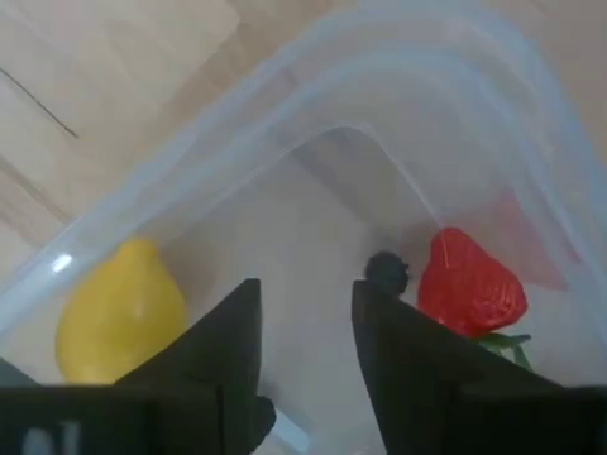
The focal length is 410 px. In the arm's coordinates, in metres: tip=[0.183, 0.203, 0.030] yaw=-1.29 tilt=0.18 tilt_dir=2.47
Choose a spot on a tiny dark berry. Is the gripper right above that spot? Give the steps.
Tiny dark berry: pixel (386, 268)
Where the gripper would land: (324, 229)
Error right in the picture ≈ 0.023 m
Error up in the picture ≈ -0.014 m
Picture right, in the arm's axes = (cos(yaw), sin(yaw)) = (cos(-1.29), sin(-1.29)) = (0.277, -0.961)
Picture up, in the arm's axes = (-sin(yaw), cos(yaw)) = (0.961, 0.277)
Move = error right × picture right + error up × picture up = 0.023 × (0.277, -0.961) + (-0.014) × (0.961, 0.277) = (-0.007, -0.026) m
Target = tip + move = (0.183, 0.203) + (-0.007, -0.026) = (0.176, 0.177) m
Length of the move = √((-0.007)² + (-0.026)²) = 0.027 m
Lined up (within 0.02 m)? 0.027 ≥ 0.02, so no
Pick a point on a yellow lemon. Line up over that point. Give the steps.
Yellow lemon: pixel (119, 325)
Where the gripper would land: (324, 229)
Error right in the picture ≈ -0.062 m
Error up in the picture ≈ -0.022 m
Picture right, in the arm's axes = (cos(yaw), sin(yaw)) = (cos(-1.29), sin(-1.29)) = (0.277, -0.961)
Picture up, in the arm's axes = (-sin(yaw), cos(yaw)) = (0.961, 0.277)
Move = error right × picture right + error up × picture up = -0.062 × (0.277, -0.961) + (-0.022) × (0.961, 0.277) = (-0.038, 0.053) m
Target = tip + move = (0.183, 0.203) + (-0.038, 0.053) = (0.145, 0.256) m
Length of the move = √((-0.038)² + 0.053²) = 0.065 m
Already lined up (within 0.02 m)? 0.065 ≥ 0.02, so no
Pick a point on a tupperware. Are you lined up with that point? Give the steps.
Tupperware: pixel (467, 87)
Where the gripper would land: (324, 229)
Error right in the picture ≈ 0.040 m
Error up in the picture ≈ 0.048 m
Picture right, in the arm's axes = (cos(yaw), sin(yaw)) = (cos(-1.29), sin(-1.29)) = (0.277, -0.961)
Picture up, in the arm's axes = (-sin(yaw), cos(yaw)) = (0.961, 0.277)
Move = error right × picture right + error up × picture up = 0.040 × (0.277, -0.961) + 0.048 × (0.961, 0.277) = (0.057, -0.025) m
Target = tip + move = (0.183, 0.203) + (0.057, -0.025) = (0.240, 0.178) m
Length of the move = √(0.057² + (-0.025)²) = 0.062 m
Lined up (within 0.02 m)? 0.062 ≥ 0.02, so no
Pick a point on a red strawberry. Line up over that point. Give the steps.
Red strawberry: pixel (469, 281)
Where the gripper would land: (324, 229)
Error right in the picture ≈ 0.044 m
Error up in the picture ≈ -0.004 m
Picture right, in the arm's axes = (cos(yaw), sin(yaw)) = (cos(-1.29), sin(-1.29)) = (0.277, -0.961)
Picture up, in the arm's axes = (-sin(yaw), cos(yaw)) = (0.961, 0.277)
Move = error right × picture right + error up × picture up = 0.044 × (0.277, -0.961) + (-0.004) × (0.961, 0.277) = (0.008, -0.043) m
Target = tip + move = (0.183, 0.203) + (0.008, -0.043) = (0.191, 0.160) m
Length of the move = √(0.008² + (-0.043)²) = 0.044 m
Already lined up (within 0.02 m)? 0.044 ≥ 0.02, so no
